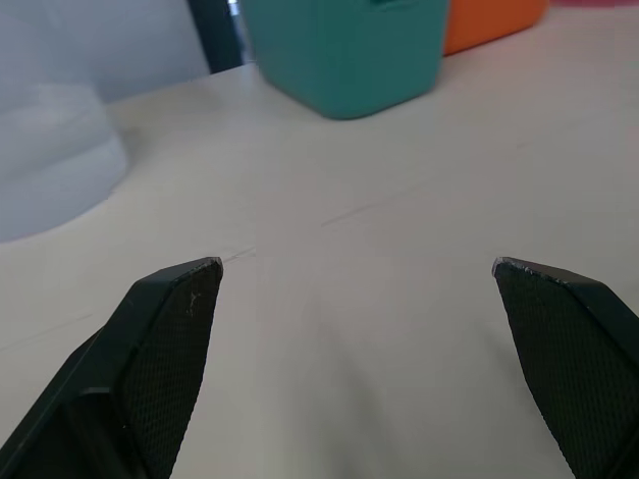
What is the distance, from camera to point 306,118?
0.405m

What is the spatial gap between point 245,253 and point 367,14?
9.06 inches

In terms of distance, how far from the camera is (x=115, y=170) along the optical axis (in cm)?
34.8

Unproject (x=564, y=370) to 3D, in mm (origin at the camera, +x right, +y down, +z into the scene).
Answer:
(45, 24, 72)

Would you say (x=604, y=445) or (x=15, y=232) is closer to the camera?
(x=604, y=445)

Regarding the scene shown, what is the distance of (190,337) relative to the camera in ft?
0.256

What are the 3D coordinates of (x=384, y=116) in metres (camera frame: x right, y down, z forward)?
(0.063, -0.118, 0.385)

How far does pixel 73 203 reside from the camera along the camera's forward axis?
0.328 m

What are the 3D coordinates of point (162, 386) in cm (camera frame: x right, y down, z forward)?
(-2.6, 2.4, 6.6)

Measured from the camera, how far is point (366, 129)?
368 mm

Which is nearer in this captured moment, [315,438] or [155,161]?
[315,438]

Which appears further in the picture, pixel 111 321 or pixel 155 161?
pixel 155 161

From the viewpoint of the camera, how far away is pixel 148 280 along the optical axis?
7.6 centimetres

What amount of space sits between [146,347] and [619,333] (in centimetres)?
7.4

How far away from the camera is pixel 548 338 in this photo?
3.03 inches

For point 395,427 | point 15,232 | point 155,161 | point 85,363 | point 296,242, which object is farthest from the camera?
point 155,161

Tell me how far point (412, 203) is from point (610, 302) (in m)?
0.210

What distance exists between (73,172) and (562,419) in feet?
1.179

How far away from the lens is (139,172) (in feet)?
1.215

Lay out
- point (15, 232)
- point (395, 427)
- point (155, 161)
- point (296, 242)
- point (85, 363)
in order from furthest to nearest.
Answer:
point (155, 161), point (15, 232), point (296, 242), point (395, 427), point (85, 363)

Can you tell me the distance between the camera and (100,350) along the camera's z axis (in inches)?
2.35

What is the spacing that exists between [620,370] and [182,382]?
0.073 metres
